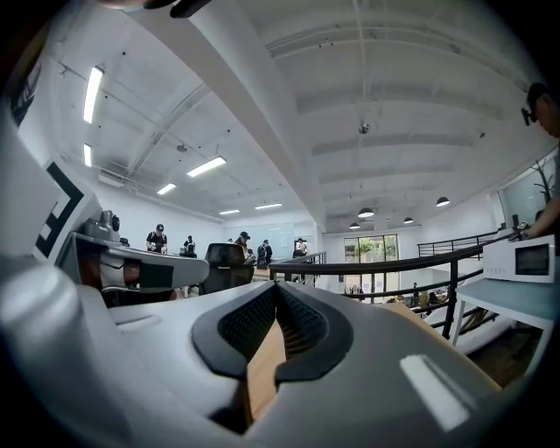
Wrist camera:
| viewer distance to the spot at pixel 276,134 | 1.18 meters. |
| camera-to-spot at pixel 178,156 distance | 3.21 meters. |
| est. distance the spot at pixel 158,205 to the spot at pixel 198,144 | 3.69 meters. |
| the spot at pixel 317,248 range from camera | 5.53 meters. |
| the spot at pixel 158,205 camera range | 4.52 meters. |
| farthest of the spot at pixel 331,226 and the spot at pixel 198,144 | The spot at pixel 331,226. |
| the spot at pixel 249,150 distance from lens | 3.42 meters. |
